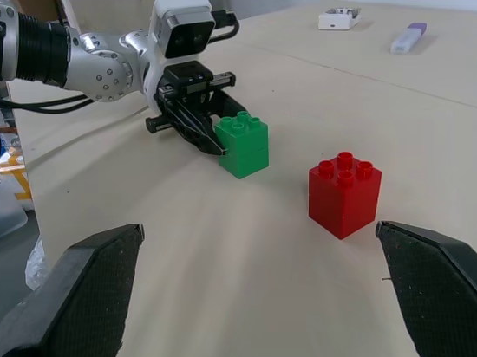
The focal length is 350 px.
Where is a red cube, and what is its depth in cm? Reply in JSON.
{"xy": [343, 192], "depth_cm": 19.5}
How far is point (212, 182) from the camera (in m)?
0.284
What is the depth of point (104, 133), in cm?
38.3
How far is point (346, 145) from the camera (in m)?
0.306
